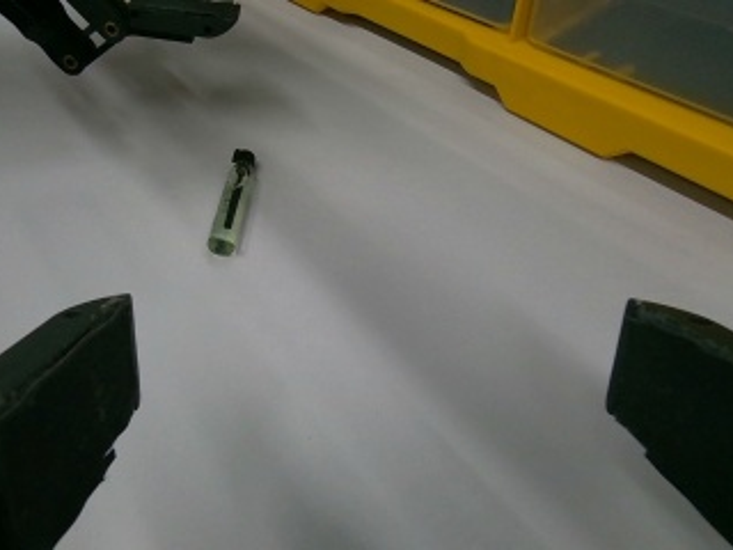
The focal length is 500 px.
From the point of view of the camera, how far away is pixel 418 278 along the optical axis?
0.172 m

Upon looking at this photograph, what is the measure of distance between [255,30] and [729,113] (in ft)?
0.775

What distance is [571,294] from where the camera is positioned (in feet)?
0.546

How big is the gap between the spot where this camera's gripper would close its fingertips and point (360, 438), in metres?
0.046

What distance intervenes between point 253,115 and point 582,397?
184 millimetres

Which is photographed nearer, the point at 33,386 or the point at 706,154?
the point at 33,386

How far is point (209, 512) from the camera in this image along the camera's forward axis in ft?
0.413

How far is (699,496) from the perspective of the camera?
7.7 cm

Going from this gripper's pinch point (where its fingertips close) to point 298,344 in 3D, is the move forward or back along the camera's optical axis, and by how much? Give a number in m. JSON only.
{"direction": "forward", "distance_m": 0.044}

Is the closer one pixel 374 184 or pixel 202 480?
pixel 202 480

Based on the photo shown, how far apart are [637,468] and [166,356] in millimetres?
137

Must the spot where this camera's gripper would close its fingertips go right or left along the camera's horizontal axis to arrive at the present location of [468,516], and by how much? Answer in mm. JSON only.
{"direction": "right", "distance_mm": 26}

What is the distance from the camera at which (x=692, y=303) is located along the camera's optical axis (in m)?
0.164

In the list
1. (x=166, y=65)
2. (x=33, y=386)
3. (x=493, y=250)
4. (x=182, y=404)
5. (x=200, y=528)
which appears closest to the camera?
(x=33, y=386)

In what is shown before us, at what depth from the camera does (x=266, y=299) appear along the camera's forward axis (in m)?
0.168

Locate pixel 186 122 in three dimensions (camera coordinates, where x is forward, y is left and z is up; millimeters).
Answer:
(234, 87, 74)

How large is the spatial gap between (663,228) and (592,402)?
7.7 cm

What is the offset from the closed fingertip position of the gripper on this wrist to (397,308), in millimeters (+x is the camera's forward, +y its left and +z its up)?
(52, -11, -4)

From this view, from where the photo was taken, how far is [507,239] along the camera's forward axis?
0.598ft

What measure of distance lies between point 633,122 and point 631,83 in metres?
0.017

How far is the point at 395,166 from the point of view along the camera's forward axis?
0.686 ft

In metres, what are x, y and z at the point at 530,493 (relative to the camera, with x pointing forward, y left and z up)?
(0.129, -0.041, -0.055)

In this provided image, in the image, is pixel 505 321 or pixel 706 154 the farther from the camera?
pixel 706 154

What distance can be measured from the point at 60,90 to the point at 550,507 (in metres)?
0.297

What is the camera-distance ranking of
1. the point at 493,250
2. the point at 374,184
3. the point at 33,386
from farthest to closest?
the point at 374,184, the point at 493,250, the point at 33,386

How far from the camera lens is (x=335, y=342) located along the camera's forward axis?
157 millimetres

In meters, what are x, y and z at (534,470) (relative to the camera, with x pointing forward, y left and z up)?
(0.132, -0.043, -0.050)
